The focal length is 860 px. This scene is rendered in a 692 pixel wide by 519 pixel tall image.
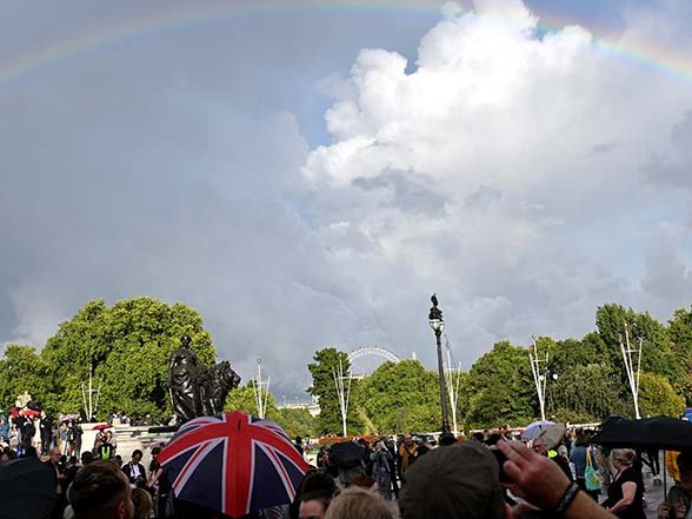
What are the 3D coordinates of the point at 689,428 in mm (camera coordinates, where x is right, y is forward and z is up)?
(2600, 6766, -1276)

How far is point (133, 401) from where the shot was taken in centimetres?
6649

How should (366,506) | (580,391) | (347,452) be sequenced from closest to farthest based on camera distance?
(366,506), (347,452), (580,391)

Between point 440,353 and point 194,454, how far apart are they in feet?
68.0

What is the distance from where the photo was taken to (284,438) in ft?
20.8

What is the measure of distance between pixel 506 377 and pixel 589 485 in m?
68.3

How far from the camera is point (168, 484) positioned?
7.11 meters

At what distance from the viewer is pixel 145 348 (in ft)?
221

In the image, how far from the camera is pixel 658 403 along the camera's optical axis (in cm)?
6534

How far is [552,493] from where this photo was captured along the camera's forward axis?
2.17 m

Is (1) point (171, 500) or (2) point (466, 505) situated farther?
(1) point (171, 500)

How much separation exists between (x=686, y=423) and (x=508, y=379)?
244ft

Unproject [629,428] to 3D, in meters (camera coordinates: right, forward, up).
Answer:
(2.32, 7.30, -1.38)

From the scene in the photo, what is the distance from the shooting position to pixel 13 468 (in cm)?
515

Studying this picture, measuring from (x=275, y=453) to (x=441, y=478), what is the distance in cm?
407

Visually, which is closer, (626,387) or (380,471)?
(380,471)

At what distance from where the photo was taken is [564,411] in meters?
66.5

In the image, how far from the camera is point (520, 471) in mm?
2169

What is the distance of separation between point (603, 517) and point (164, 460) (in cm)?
454

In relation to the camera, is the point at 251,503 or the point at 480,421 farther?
the point at 480,421

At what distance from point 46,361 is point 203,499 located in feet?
234

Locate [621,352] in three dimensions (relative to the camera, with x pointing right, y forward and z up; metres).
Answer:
(24.59, 78.78, -8.19)

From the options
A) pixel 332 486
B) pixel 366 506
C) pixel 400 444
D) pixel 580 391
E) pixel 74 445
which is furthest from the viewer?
pixel 580 391
